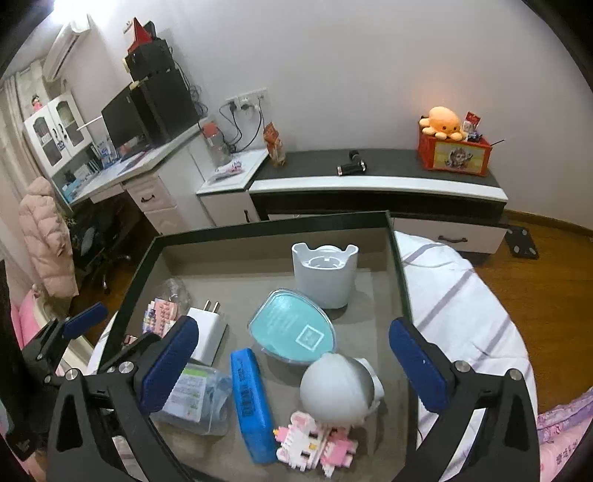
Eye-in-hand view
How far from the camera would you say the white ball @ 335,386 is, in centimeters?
10.5
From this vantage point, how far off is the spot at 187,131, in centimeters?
95.4
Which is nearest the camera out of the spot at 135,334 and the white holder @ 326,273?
white holder @ 326,273
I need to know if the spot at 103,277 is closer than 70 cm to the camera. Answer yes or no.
No
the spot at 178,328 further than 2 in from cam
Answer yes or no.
Yes
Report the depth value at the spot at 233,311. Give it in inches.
9.0
